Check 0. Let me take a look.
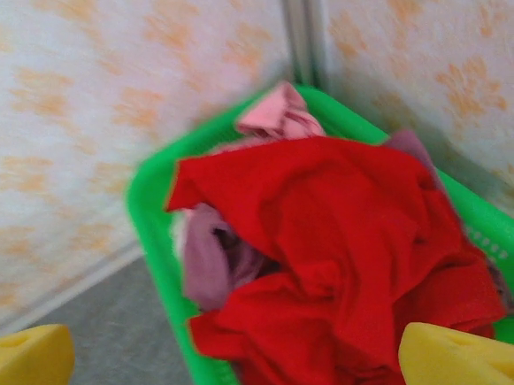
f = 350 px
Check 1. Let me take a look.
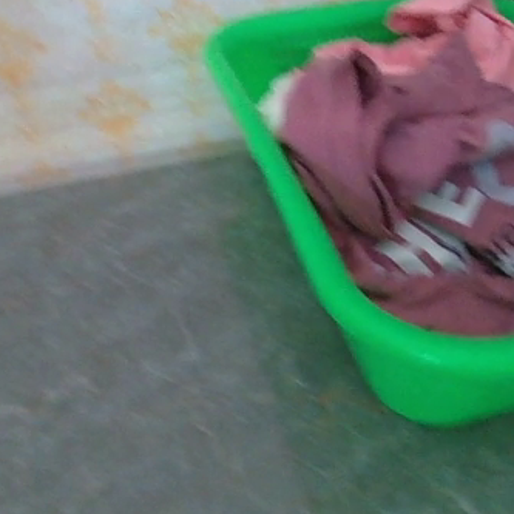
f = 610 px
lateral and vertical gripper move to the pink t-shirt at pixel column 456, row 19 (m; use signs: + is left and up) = (-0.161, +0.027)
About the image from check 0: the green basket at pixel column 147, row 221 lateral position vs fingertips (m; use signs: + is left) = +0.094
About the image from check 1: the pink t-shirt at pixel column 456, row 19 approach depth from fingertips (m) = 0.406
